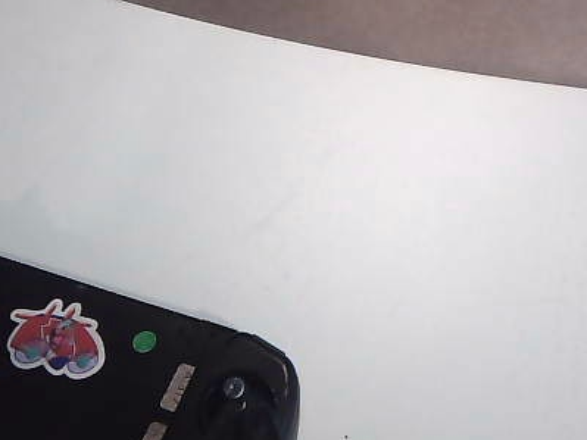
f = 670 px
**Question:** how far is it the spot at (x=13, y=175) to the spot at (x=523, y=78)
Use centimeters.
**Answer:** approximately 118.0 centimeters

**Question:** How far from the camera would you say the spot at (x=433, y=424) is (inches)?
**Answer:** approximately 11.7 inches

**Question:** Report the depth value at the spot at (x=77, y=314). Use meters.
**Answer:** approximately 0.311 meters

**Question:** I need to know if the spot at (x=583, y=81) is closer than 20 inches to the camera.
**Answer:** no

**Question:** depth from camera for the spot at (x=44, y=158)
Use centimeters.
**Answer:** approximately 38.7 centimeters

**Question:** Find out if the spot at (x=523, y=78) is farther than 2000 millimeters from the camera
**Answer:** no

